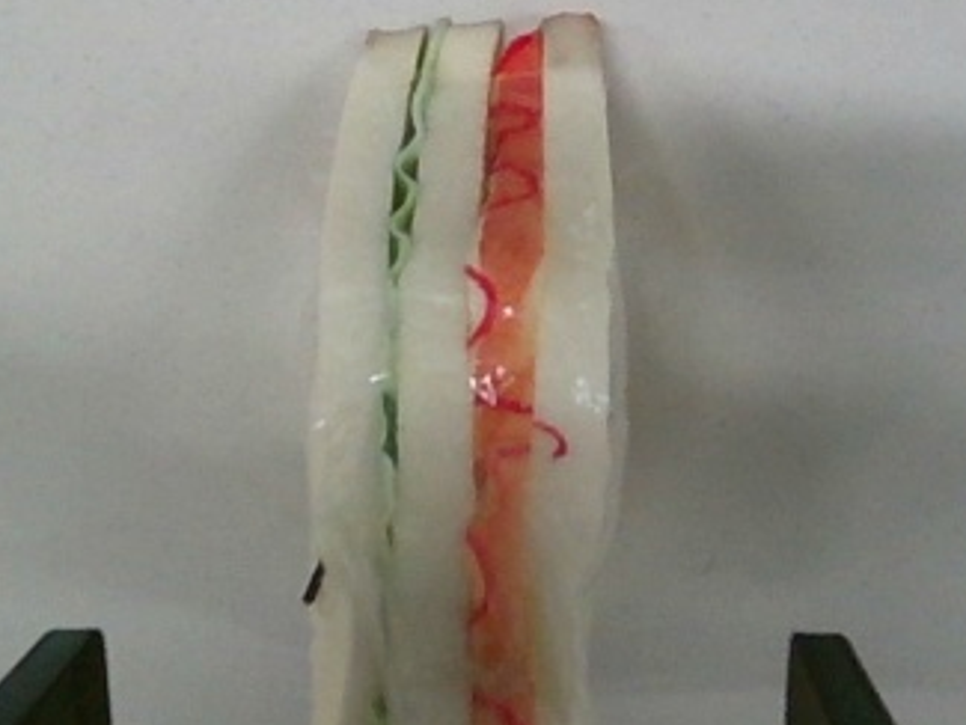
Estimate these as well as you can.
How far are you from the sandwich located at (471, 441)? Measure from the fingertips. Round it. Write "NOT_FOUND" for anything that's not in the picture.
1 inch.
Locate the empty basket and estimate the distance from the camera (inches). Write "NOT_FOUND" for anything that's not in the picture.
NOT_FOUND
